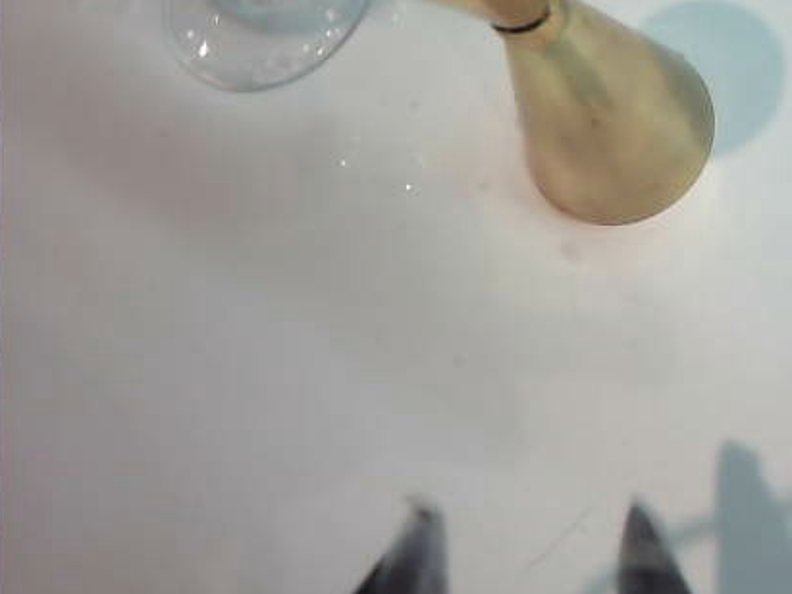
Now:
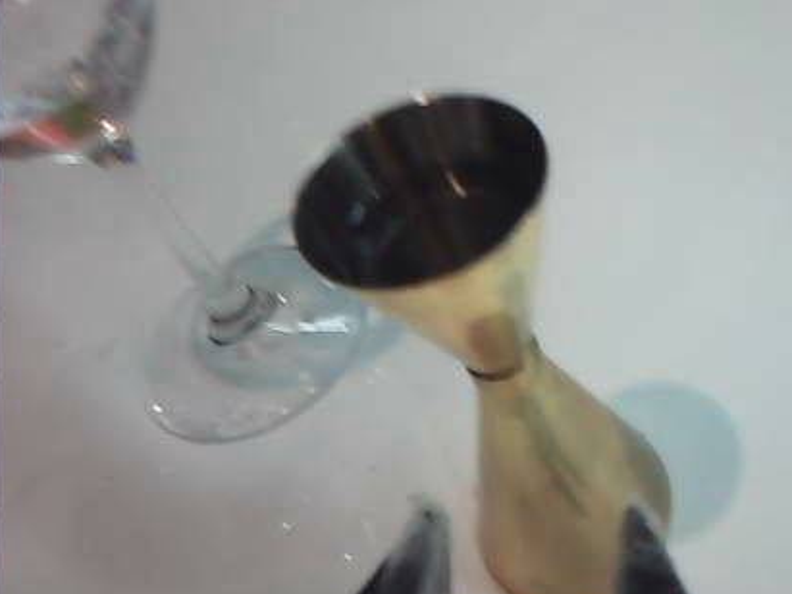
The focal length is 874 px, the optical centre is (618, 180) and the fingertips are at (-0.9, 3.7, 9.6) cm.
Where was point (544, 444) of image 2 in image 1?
[579, 88]
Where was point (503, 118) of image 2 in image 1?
out of view
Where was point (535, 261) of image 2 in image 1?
out of view
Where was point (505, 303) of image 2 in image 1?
out of view
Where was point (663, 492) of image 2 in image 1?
[706, 112]
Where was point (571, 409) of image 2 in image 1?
[604, 50]
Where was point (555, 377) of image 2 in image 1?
[585, 19]
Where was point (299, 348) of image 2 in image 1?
out of view
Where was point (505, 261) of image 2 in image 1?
out of view
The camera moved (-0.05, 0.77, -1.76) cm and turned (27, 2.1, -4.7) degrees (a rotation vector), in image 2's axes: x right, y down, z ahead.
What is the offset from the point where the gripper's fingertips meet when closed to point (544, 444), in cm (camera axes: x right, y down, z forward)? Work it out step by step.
Same point in image 1: (579, 88)
Lens distortion: small
With the camera's turn undone = (579, 88) rotated by (-27, -2.1, 4.7) degrees = (533, 511)
Shift in y = 511 - 444 = 67 px
Pixels from centre = 511 - 180 = 331 px
Depth = (focal length * move down - pixels from centre * move ahead) / shift = (874 * 0.77 - 331 * (-1.76)) / 67 = (672.98 - (-582.56)) / 67 = 1255.54 / 67 = 18.7 cm
Right of the camera = (x - centre x) * depth / focal length = (544 - 618) * 18.7 / 874 = -1.6 cm
Down from the camera = (y - centre y) * depth / focal length = (444 - 180) * 18.7 / 874 = 5.6 cm
Offset = (right, down, depth) - fingertips = (-1.6, 5.6, 18.7) - (-0.9, 3.7, 9.6) = (-0.7, 1.9, 9.1) cm
Would closing now pinch that exact spot? no
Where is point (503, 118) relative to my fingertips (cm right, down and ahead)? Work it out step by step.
Same point in image 1: out of view, so can't triangulate
Depth by eye ~ 15.3 cm
Right of the camera = (x - centre x) * depth / focal length = (503 - 618) * 15.3 / 874 = -2.0 cm
Down from the camera = (y - centre y) * depth / focal length = (118 - 180) * 15.3 / 874 = -1.1 cm
Offset = (right, down, depth) - fingertips = (-2.0, -1.1, 15.3) - (-0.9, 3.7, 9.6) = (-1.1, -4.8, 5.7) cm
Would closing now pinch that exact spot? no
